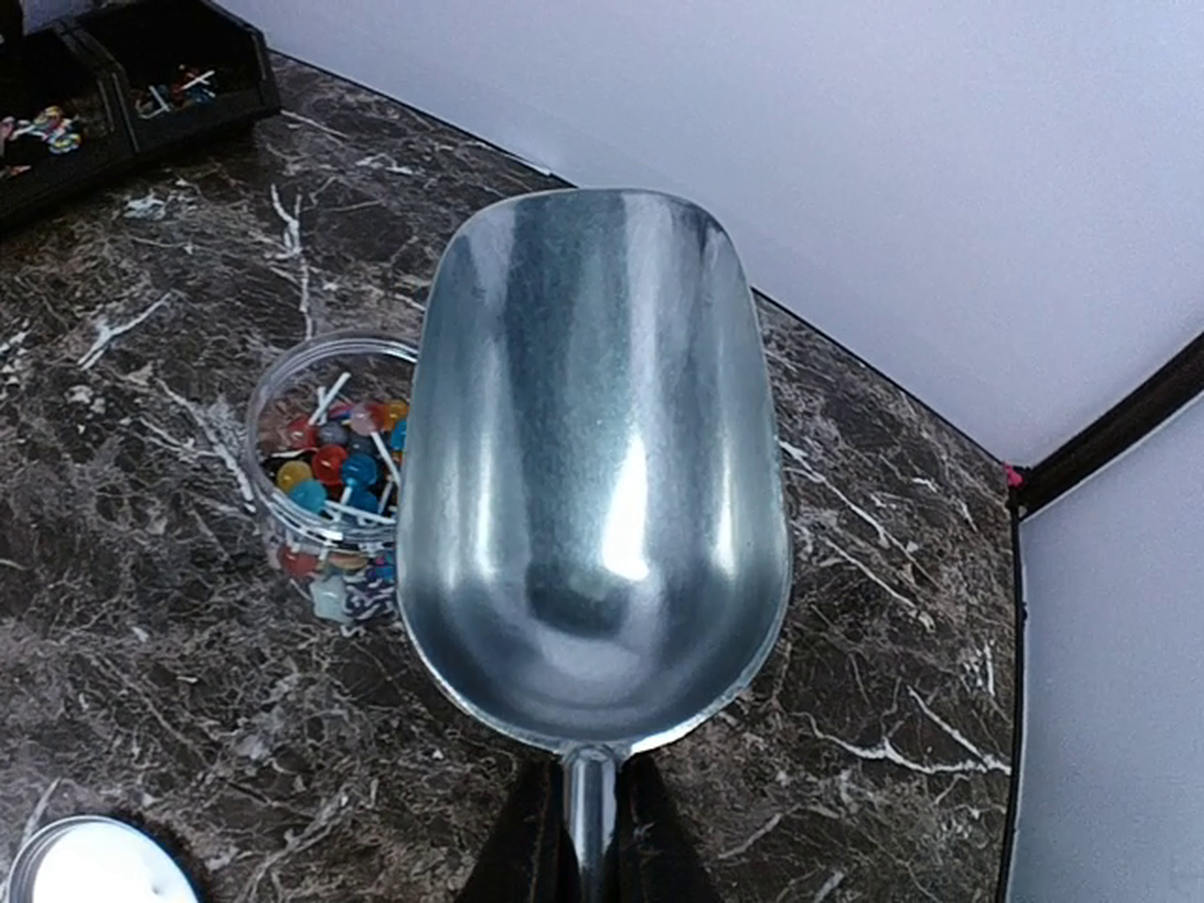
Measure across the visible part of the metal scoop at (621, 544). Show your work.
Actual size ≈ 6.4 cm
Endpoints: (400, 551), (787, 540)
Size in pixels = √((787 - 400)² + (551 - 540)²) = 387 px
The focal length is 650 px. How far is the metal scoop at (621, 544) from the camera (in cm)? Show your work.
Distance from the camera = focal length · actual size / size in pixels = 650 · 6.4 / 387 = 10.7 cm
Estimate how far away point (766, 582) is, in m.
0.10
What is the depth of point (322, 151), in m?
0.43
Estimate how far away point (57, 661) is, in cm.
20.0
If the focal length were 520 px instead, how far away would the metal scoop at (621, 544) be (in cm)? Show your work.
Distance from the camera = focal length · actual size / size in pixels = 520 · 6.4 / 387 = 8.6 cm
